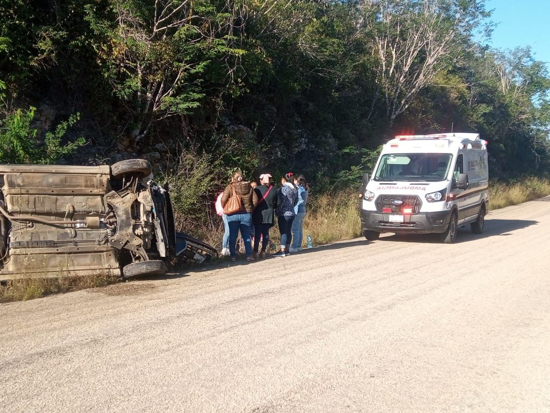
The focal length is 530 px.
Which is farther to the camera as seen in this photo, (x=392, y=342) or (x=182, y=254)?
(x=182, y=254)

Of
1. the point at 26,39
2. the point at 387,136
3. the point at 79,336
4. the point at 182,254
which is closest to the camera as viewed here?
the point at 79,336

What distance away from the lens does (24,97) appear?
12.3 metres

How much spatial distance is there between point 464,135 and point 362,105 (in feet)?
31.6

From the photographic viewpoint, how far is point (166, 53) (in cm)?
1300

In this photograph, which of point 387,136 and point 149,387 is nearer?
point 149,387

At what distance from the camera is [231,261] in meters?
10.4

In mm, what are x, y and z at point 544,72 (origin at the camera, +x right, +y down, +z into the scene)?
(18579, -9257, 36551)

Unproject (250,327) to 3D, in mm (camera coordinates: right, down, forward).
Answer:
(-270, 1353, 5877)

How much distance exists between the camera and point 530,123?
37633 millimetres

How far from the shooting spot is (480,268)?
9.67 metres

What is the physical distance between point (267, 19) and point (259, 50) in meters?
1.14

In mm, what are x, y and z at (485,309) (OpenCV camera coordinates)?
(2732, 1340, 6880)

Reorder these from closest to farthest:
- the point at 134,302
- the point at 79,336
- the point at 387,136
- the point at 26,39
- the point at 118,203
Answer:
1. the point at 79,336
2. the point at 134,302
3. the point at 118,203
4. the point at 26,39
5. the point at 387,136

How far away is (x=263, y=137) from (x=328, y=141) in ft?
12.9

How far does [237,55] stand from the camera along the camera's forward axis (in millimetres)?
13774

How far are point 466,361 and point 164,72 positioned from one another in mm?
10622

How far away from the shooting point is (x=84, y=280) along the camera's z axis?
25.9ft

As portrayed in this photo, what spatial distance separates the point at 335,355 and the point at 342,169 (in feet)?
50.4

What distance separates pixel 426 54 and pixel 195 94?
16351 millimetres

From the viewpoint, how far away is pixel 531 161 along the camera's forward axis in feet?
126

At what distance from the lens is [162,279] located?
8.49 meters

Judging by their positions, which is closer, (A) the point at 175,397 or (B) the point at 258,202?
(A) the point at 175,397
